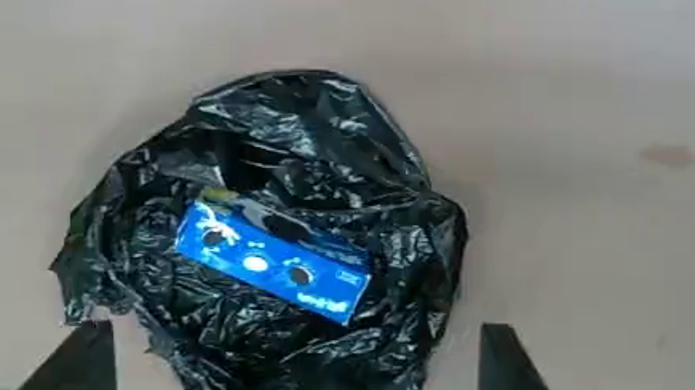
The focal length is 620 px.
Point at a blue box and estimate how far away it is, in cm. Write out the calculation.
Location: (219, 235)
Endpoints: (186, 216), (363, 291)
Size in pixels = sqrt((363 - 186)^2 + (291 - 216)^2) = 192 px
Physical size: about 17.5 cm
Distance = focal length * physical size / size in pixels = 620 * 17.5 / 192 = 56.5 cm
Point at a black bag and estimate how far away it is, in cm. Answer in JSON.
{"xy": [301, 143], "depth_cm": 50.5}
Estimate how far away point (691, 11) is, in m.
0.587
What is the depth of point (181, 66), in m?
0.586
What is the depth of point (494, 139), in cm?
60.9
